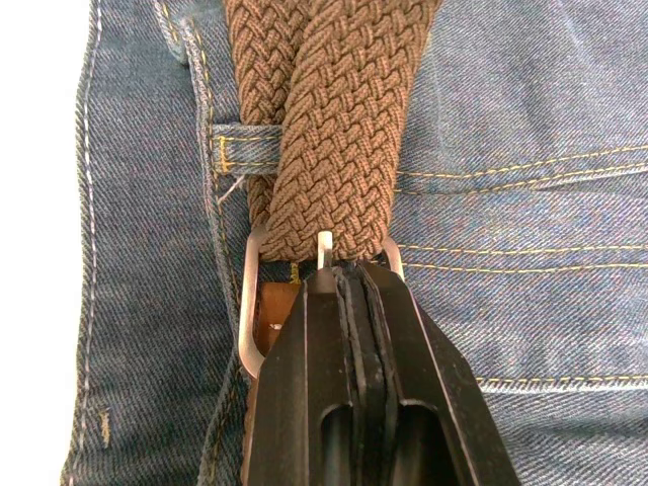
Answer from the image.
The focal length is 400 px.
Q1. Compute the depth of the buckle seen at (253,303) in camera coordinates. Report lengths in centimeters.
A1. The buckle seen at (253,303) sits about 9.4 cm away.

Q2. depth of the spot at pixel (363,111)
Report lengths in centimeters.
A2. The camera is 8.9 cm from the spot at pixel (363,111).

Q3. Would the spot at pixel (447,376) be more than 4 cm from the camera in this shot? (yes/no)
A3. Yes.

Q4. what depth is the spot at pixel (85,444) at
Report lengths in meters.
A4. About 0.093 m from the camera.

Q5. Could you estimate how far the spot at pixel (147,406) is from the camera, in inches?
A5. Depth: 3.8 in.

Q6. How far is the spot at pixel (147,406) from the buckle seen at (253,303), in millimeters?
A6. That's roughly 37 mm.

